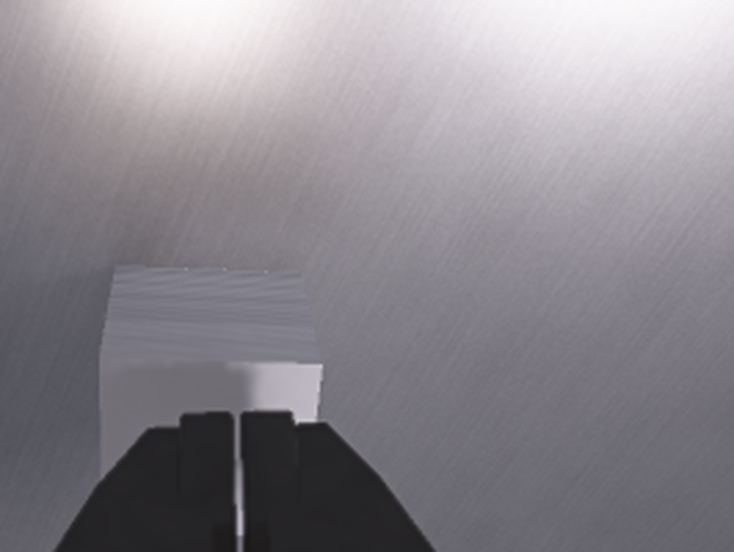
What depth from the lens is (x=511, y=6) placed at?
0.14 metres

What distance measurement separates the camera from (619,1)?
0.481 feet

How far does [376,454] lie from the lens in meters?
0.17

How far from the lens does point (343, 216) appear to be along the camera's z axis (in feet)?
0.50

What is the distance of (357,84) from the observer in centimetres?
14.5

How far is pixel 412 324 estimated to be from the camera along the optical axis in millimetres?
164
